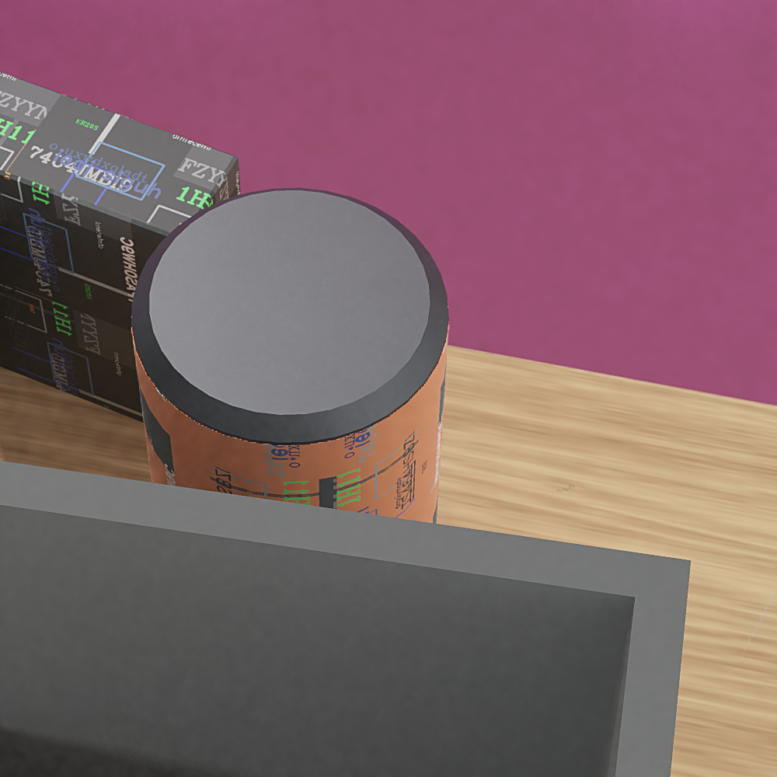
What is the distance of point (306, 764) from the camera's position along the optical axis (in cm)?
44.6

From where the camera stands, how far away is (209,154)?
53.5 cm

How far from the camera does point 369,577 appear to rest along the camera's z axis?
0.382 meters

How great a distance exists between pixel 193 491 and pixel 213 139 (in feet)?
1.827

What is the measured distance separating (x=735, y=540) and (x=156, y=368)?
0.607 ft

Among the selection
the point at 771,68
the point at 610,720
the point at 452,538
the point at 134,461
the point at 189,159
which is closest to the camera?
the point at 452,538

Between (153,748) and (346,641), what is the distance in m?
0.069

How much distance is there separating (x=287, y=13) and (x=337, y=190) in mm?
101

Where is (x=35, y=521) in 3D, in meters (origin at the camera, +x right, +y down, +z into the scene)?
(-0.060, 0.023, 0.384)

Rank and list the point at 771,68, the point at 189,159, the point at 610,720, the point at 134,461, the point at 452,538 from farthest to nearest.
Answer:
the point at 771,68 > the point at 134,461 > the point at 189,159 > the point at 610,720 > the point at 452,538

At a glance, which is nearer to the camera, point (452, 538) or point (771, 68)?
point (452, 538)

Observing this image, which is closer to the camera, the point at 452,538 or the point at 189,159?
the point at 452,538

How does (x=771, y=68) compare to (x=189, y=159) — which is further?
(x=771, y=68)

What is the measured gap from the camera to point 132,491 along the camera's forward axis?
1.258 ft

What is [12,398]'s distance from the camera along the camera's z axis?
60.0 cm

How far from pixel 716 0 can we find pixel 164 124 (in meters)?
0.243

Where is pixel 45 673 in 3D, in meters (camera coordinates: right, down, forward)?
(-0.065, 0.054, 0.431)

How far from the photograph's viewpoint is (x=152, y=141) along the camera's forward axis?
1.761 ft

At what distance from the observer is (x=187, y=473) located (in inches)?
18.74

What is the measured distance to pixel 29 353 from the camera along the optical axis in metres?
0.592

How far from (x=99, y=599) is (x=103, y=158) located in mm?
160

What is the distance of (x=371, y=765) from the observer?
1.450 ft

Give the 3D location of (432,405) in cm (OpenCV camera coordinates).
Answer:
(0.9, 0.4, 47.5)
